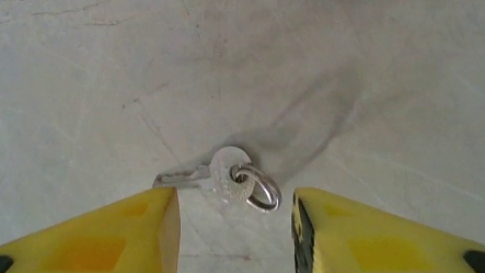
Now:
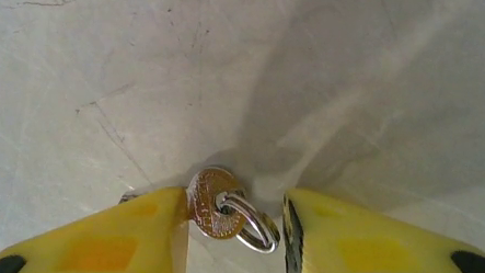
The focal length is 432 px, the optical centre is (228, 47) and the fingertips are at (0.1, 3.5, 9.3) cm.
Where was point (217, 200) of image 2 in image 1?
[233, 171]
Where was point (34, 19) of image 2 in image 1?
[93, 36]
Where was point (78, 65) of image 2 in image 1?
[126, 70]
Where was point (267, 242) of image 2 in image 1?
[273, 201]
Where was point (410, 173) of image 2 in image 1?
[377, 143]
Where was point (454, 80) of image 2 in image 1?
[403, 70]
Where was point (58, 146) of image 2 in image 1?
[106, 136]
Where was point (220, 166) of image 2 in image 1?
[235, 145]
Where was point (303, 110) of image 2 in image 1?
[297, 97]
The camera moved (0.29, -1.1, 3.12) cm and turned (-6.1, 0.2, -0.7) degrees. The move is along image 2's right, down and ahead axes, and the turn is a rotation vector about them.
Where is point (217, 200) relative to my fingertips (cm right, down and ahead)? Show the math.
Same point in image 1: (233, 171)
Lens distortion: small
Corrected for the turn = (233, 171) rotated by (6.1, -0.2, 0.7) degrees = (230, 123)
Shift in y = 123 - 200 = -77 px
Pixels from centre = 123 - 47 = 76 px
Depth = (focal length * move down - pixels from centre * move ahead) / shift = (432 * (-1.1) - 76 * 3.12) / (-77) = (-475.2 - 237.12) / (-77) = -712.32 / (-77) = 9.3 cm
Right of the camera = (x - centre x) * depth / focal length = (217 - 228) * 9.3 / 432 = -0.2 cm
Down from the camera = (y - centre y) * depth / focal length = (200 - 47) * 9.3 / 432 = 3.3 cm
From the fingertips = (right, down, depth) - fingertips = (-0.2, 3.3, 9.3) - (0.1, 3.5, 9.3) = (-0.3, -0.2, 0.0) cm
Is that point where the fingertips would close? yes
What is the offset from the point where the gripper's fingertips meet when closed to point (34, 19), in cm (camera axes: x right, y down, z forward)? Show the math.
Same point in image 1: (93, 36)
Lens distortion: small
Corrected for the turn = (93, 36) rotated by (6.1, -0.2, 0.7) degrees = (91, -12)
Shift in x = 91 - 34 = 57 px
Pixels from centre = 91 - 228 = -137 px
Depth = (focal length * move right - pixels from centre * move ahead) / shift = (432 * 0.29 - (-137) * 3.12) / 57 = (125.28 - (-427.44)) / 57 = 552.72 / 57 = 9.7 cm
Right of the camera = (x - centre x) * depth / focal length = (34 - 228) * 9.7 / 432 = -4.4 cm
Down from the camera = (y - centre y) * depth / focal length = (19 - 47) * 9.7 / 432 = -0.6 cm
From the fingertips = (right, down, depth) - fingertips = (-4.4, -0.6, 9.7) - (0.1, 3.5, 9.3) = (-4.5, -4.1, 0.4) cm
Is that point where the fingertips would close? no
